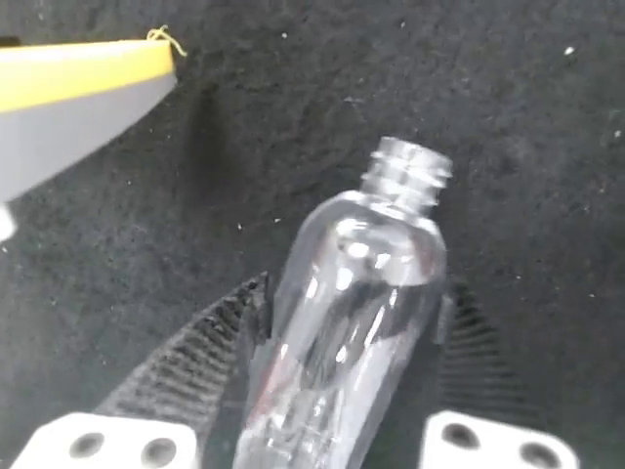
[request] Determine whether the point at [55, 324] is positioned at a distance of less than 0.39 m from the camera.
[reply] Yes.
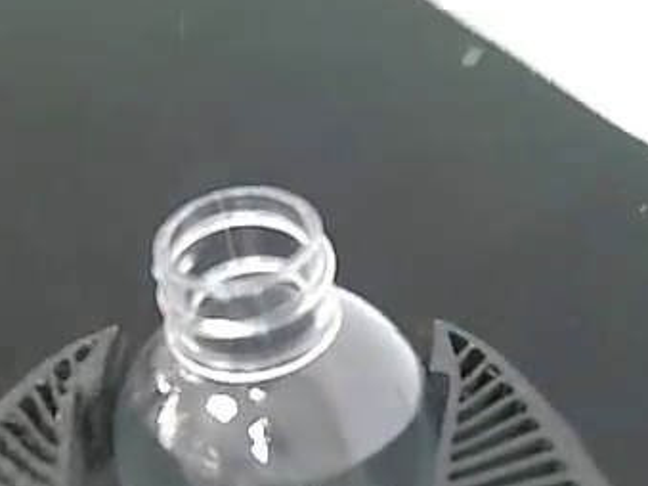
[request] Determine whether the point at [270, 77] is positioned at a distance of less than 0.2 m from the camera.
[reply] No.
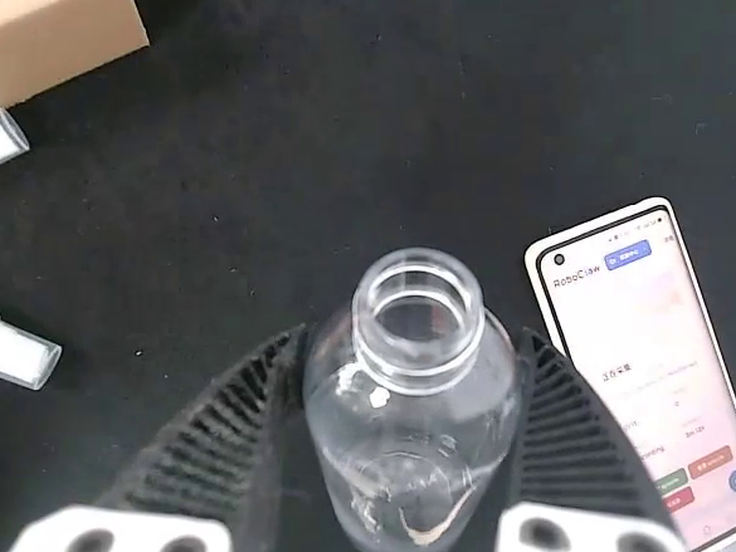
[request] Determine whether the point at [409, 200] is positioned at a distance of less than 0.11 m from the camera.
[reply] No.
